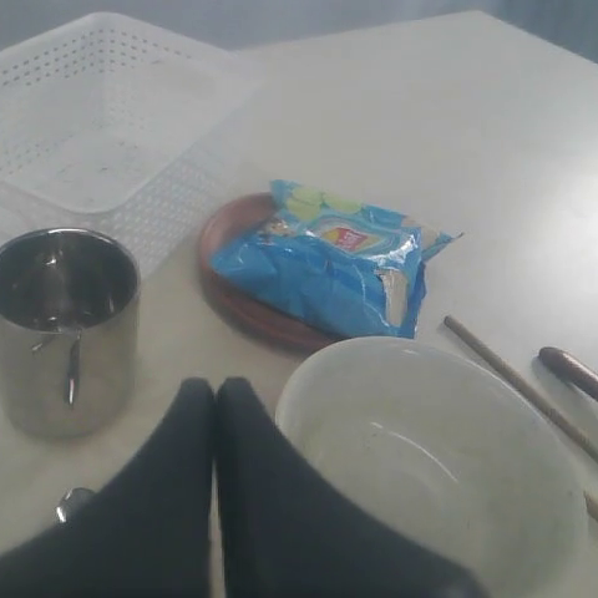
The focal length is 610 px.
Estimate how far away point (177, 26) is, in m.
0.897
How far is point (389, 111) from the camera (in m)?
0.603
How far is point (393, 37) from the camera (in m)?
0.755
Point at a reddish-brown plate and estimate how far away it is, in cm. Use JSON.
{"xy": [242, 214], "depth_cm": 41.2}
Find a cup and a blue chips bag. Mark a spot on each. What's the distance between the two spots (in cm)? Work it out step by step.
Cup: pixel (60, 287), depth ≈ 30.5 cm
Blue chips bag: pixel (336, 262), depth ≈ 33.0 cm
Offset across the image ≈ 14.3 cm
Depth offset = 33.0 - 30.5 = 2.5 cm
Straight-line distance = √(offset across the image² + depth offset²) = √(14.3² + 2.5²) = 14.5 cm
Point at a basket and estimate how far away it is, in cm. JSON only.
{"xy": [101, 125], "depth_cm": 51.1}
